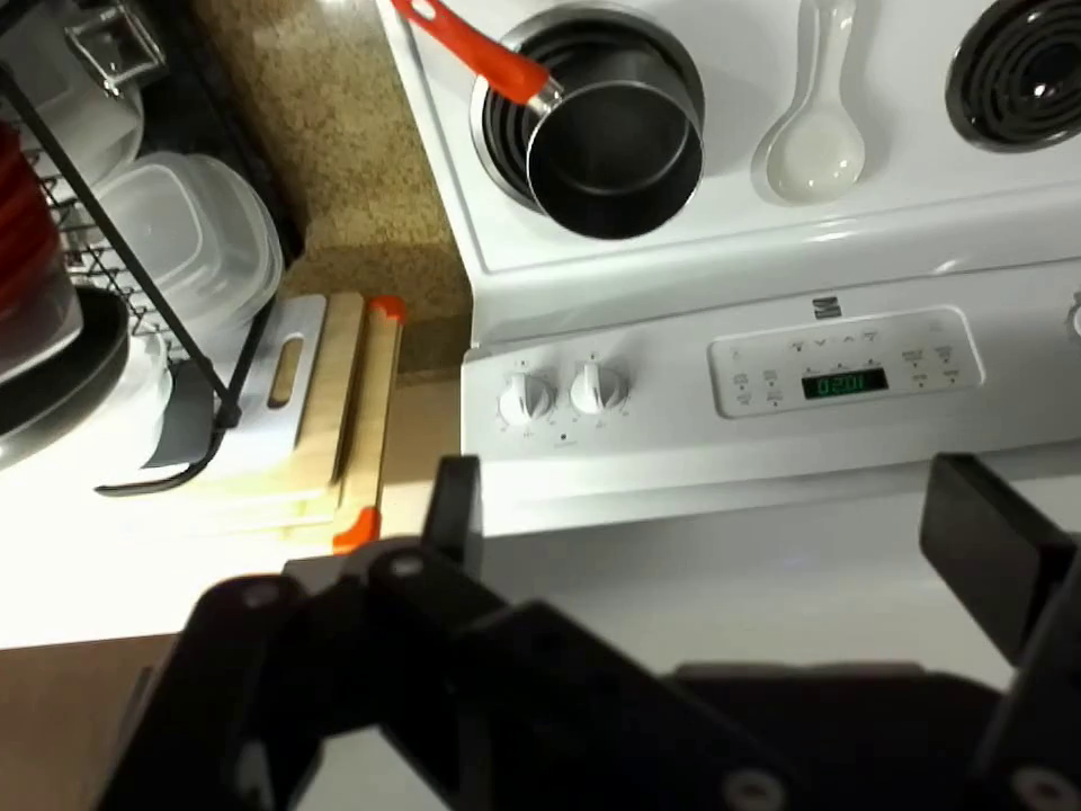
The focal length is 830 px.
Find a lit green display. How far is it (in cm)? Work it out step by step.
Location: (845, 382)
Endpoints: (803, 389), (887, 378)
Apparent span = sqrt((887 - 803)^2 + (389 - 378)^2) = 85 px
Real span ≈ 8.3 cm
Depth = focal length * real span / apparent span = 830 * 8.3 / 85 = 81.0 cm
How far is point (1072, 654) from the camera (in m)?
0.090
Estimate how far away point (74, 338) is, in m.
0.589
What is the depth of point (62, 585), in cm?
80.8
